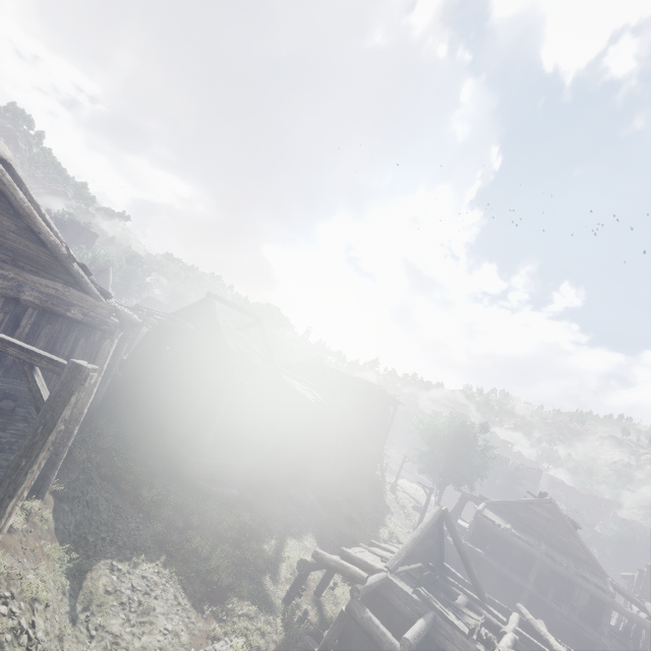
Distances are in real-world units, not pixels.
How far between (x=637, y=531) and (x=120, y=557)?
81.9 m

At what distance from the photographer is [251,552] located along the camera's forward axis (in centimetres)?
1523

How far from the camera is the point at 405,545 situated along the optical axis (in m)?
15.5

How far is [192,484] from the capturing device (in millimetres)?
16953

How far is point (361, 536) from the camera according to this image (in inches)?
891

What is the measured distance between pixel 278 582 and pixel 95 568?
7735 mm

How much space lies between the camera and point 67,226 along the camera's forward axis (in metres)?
48.3

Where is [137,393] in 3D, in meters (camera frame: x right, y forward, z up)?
(-12.87, 22.33, -4.64)

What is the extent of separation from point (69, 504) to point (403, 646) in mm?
12055

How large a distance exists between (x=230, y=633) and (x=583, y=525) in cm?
7706

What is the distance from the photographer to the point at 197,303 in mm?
23750

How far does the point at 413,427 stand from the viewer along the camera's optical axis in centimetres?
4000

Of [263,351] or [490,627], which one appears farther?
[263,351]

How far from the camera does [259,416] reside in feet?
76.6

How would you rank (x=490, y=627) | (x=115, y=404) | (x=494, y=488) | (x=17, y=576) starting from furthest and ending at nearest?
(x=494, y=488) > (x=115, y=404) > (x=490, y=627) > (x=17, y=576)

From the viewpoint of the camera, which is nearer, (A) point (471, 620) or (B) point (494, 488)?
(A) point (471, 620)

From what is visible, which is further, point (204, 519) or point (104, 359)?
point (204, 519)

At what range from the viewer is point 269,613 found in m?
12.6

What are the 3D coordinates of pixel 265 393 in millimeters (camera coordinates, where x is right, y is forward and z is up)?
(-4262, 23312, -4845)

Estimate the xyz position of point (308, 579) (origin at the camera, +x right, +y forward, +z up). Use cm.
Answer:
(-82, 1600, -1248)

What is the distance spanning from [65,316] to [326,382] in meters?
24.6

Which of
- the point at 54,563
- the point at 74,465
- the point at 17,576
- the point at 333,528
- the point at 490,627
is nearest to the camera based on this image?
the point at 17,576

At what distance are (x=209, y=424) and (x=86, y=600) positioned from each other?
441 inches
